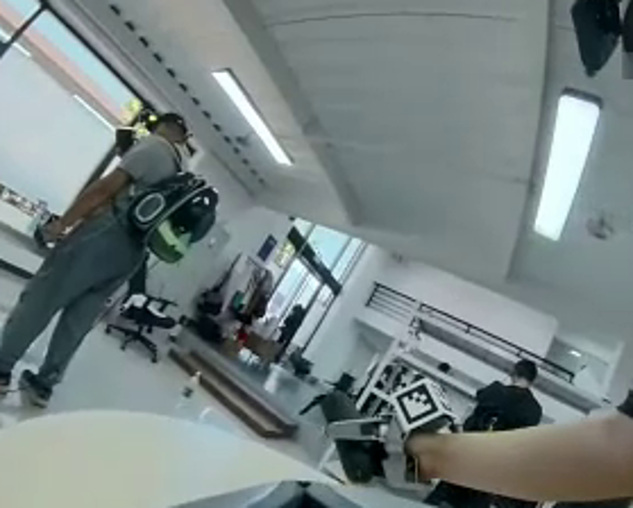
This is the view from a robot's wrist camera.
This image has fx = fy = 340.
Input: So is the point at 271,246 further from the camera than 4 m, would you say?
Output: yes
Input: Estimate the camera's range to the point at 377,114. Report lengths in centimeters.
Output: 276.4 cm
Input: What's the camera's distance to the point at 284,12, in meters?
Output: 2.281 m
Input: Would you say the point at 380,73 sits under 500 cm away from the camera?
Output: yes
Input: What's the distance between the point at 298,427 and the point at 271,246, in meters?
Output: 3.052 m
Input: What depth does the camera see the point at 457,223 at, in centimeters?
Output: 340.5 cm
